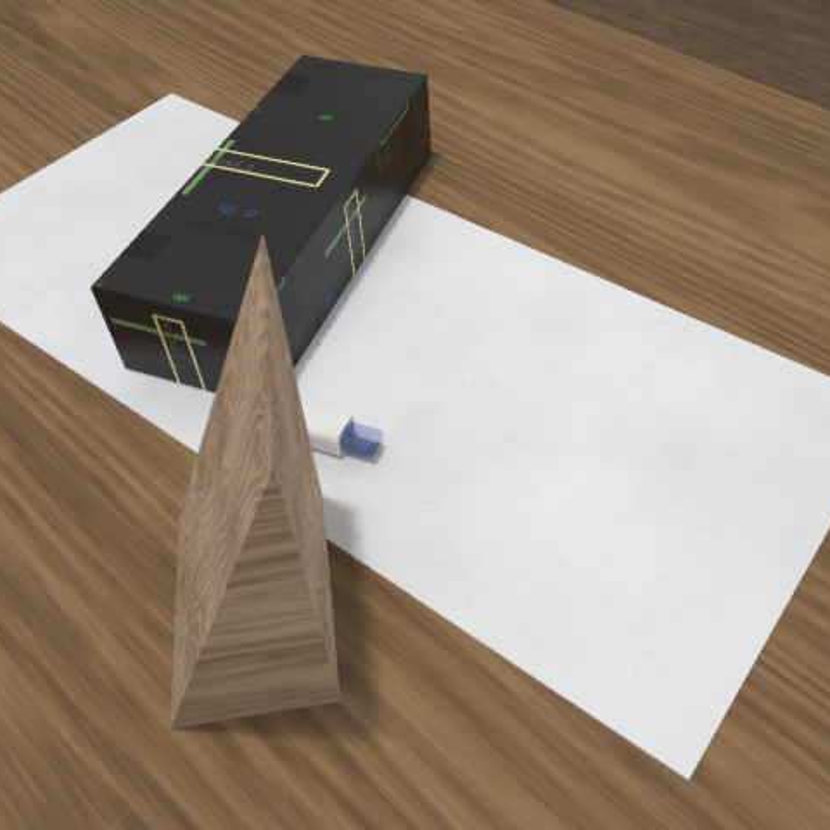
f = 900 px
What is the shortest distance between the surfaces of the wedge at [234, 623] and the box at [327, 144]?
Around 5.4 cm.
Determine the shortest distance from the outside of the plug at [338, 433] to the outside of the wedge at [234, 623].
Around 2.0 cm.
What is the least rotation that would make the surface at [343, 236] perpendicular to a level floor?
Around 0°.
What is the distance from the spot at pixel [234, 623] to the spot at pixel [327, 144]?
Around 27.9 cm.
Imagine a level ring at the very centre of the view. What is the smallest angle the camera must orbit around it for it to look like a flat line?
Around 49°.
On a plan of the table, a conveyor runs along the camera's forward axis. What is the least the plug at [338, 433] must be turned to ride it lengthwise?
Around 64°.
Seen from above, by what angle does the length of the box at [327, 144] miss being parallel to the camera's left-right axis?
Around 69°.
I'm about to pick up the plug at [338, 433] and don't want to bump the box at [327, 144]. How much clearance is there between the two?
Around 1.5 cm.
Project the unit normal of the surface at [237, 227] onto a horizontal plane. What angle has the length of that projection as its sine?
Around 0°.
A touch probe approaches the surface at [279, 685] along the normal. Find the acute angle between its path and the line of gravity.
Around 90°.
